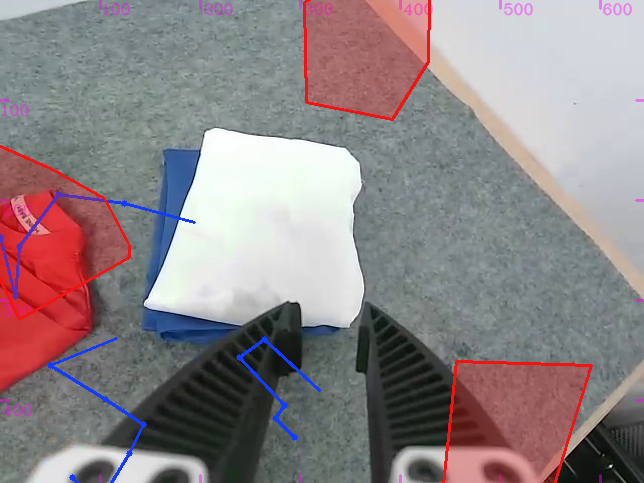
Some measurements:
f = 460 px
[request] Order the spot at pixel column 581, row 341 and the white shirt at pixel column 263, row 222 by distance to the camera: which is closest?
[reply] white shirt at pixel column 263, row 222
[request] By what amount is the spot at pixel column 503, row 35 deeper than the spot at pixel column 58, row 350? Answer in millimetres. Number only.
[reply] 114
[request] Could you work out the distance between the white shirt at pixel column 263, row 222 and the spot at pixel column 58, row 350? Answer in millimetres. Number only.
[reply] 148
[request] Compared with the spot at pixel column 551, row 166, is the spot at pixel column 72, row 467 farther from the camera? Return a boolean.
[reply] False
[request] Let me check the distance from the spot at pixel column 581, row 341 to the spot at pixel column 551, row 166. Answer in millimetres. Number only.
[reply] 160
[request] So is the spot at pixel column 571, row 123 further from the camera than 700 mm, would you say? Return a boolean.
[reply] False
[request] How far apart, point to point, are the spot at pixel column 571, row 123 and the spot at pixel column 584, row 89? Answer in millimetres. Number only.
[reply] 31
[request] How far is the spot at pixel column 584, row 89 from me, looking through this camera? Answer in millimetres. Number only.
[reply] 371
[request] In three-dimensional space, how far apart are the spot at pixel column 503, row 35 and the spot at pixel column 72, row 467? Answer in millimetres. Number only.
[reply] 434
